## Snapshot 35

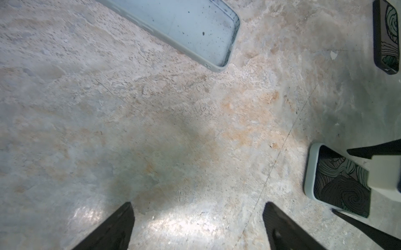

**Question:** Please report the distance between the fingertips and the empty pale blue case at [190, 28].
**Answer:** 16.4 cm

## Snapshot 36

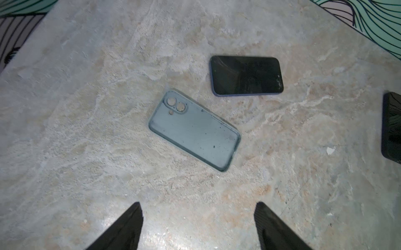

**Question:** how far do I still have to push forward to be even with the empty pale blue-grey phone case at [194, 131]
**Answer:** 15.0 cm

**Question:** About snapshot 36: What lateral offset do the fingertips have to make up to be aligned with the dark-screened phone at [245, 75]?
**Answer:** 9.5 cm right

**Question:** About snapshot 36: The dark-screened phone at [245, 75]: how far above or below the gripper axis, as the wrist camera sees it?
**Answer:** 5.2 cm up

